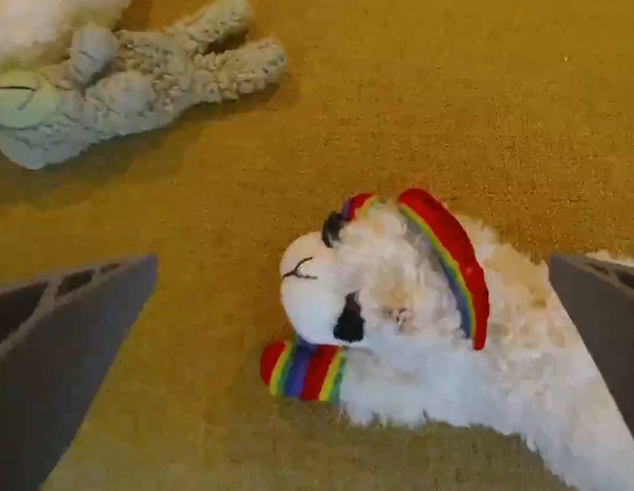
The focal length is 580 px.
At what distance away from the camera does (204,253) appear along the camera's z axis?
0.272 meters

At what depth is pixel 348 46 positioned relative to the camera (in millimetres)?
320

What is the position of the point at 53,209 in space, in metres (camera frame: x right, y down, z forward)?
(-0.133, -0.015, 0.291)

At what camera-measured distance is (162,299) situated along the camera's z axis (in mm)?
265

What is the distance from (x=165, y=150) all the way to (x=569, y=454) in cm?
22.6

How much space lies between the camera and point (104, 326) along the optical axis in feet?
0.322

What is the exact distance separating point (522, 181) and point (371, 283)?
0.127m

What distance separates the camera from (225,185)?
28.5 cm

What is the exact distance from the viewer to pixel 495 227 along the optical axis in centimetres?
26.5

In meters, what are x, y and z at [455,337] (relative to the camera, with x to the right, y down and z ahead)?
(0.043, 0.030, 0.184)

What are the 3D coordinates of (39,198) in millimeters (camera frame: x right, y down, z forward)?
(-143, -21, 295)

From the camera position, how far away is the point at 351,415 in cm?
23.0

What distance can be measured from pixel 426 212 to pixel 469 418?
0.250 ft

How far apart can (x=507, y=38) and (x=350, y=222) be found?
18.8 cm

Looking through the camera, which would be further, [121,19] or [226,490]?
[121,19]

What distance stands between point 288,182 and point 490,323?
0.427 feet

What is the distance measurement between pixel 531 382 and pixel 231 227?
0.150 meters

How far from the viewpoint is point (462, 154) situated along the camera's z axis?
283mm

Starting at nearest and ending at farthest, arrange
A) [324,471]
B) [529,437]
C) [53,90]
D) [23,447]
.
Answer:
[23,447] < [529,437] < [324,471] < [53,90]

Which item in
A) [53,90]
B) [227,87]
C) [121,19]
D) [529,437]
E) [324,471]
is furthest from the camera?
[121,19]

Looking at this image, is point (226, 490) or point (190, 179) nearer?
point (226, 490)

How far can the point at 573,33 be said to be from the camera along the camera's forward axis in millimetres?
318
